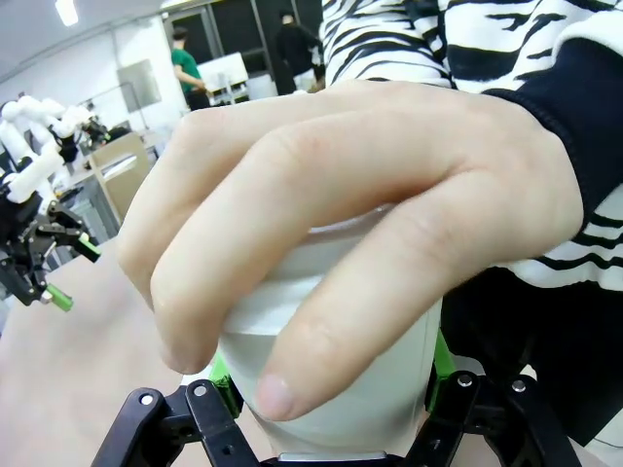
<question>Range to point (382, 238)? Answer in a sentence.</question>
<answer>The depth is 6.9 cm.</answer>
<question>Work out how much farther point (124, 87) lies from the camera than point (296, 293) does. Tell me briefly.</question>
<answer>About 495.4 cm further away.</answer>
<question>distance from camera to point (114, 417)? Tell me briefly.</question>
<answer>About 31.0 cm.</answer>
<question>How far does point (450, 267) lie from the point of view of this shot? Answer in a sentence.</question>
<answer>Point (450, 267) sits about 6.7 cm away.</answer>
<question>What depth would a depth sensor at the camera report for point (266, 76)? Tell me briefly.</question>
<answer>441.9 cm or so.</answer>
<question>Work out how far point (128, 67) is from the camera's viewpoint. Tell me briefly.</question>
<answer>Roughly 497.6 cm.</answer>
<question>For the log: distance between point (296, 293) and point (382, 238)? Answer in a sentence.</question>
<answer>It's about 2.7 cm.</answer>
